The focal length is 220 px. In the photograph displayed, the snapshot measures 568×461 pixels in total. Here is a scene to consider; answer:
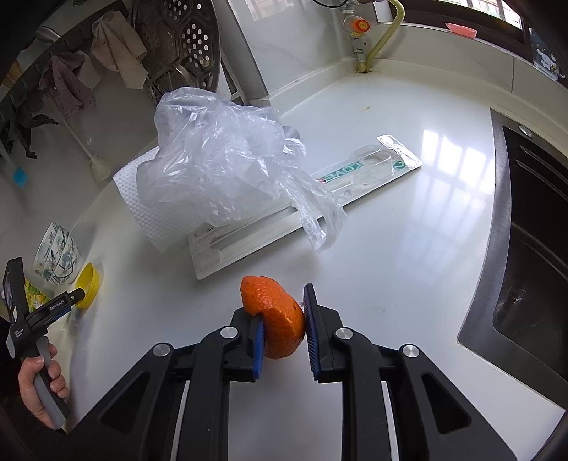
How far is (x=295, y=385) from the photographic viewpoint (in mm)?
117

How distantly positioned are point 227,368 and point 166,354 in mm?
22

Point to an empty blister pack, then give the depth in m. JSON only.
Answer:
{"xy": [369, 172], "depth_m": 0.190}

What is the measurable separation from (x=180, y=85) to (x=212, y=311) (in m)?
0.35

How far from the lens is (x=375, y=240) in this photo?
0.513 feet

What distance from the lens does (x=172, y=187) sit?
11.5 cm

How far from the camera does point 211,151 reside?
0.385 ft

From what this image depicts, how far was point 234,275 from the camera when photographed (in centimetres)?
17.7

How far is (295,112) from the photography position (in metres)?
0.32

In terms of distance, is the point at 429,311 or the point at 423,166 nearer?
the point at 429,311

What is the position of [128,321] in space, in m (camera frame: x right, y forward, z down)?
(-0.172, 0.183, 0.087)

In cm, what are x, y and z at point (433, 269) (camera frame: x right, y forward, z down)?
(10.5, 12.9, 2.0)

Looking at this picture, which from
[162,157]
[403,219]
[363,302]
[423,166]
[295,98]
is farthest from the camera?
[295,98]

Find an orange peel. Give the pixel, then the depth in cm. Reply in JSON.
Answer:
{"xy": [275, 316], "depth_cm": 8.8}

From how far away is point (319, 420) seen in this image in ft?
0.33

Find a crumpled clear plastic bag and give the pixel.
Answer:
[220,167]

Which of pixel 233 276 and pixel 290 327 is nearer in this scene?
pixel 290 327

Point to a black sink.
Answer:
[525, 241]

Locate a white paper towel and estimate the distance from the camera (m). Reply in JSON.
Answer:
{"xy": [158, 224], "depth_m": 0.178}

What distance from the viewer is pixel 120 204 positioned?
0.35m

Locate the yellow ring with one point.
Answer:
(89,284)

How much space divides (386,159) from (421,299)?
0.459 feet

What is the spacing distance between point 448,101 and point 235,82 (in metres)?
0.37
